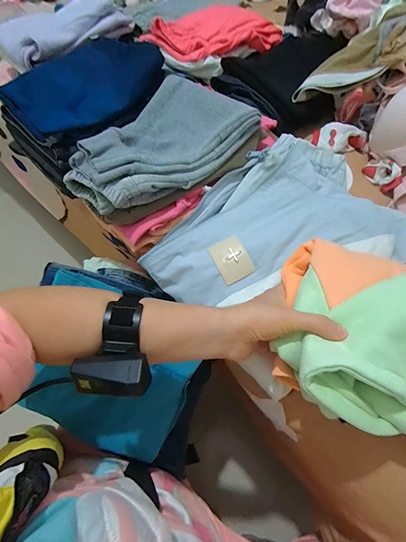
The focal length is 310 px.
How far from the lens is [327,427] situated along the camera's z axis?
372 millimetres

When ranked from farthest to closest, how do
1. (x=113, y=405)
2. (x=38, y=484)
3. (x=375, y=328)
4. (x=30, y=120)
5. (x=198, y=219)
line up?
1. (x=30, y=120)
2. (x=198, y=219)
3. (x=113, y=405)
4. (x=375, y=328)
5. (x=38, y=484)

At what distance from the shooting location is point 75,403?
1.394 ft

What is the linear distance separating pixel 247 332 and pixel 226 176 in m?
0.281

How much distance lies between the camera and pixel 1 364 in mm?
252

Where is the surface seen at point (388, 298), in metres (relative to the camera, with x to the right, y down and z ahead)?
(0.184, 0.027, 0.307)

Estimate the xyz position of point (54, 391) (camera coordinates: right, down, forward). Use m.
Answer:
(-0.202, 0.164, 0.422)

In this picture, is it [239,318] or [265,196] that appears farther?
[265,196]

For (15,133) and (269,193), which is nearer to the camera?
(269,193)

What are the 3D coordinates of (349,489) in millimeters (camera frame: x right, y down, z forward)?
(170, 254, 362)

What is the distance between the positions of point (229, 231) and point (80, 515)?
0.345 metres

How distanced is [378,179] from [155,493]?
56.4 centimetres

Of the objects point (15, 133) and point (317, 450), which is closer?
point (317, 450)

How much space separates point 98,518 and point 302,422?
0.861 ft

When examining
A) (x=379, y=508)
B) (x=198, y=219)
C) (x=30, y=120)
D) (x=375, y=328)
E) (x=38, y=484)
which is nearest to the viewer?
(x=38, y=484)

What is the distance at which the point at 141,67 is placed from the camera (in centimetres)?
56.1

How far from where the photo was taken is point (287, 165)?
0.452 metres

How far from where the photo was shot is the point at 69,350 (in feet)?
0.974

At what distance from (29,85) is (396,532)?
86.4 cm

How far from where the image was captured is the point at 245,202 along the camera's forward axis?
1.534 feet

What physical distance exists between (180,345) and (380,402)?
0.199m

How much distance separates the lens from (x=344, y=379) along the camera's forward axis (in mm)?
296

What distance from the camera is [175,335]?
30.4cm
